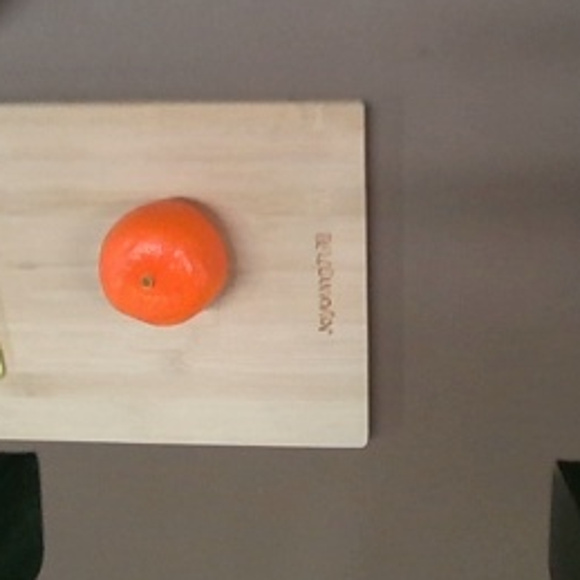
**If the left arm grips the bamboo cutting board at (267,370) across its width and the right arm grips the orange at (162,265) the same way, which arm's gripper is open wider, right arm or left arm?**
Left arm.

**Which of the bamboo cutting board at (267,370) or the orange at (162,265) would be the wrong answer to 'which is bigger in real life?'**
The orange.

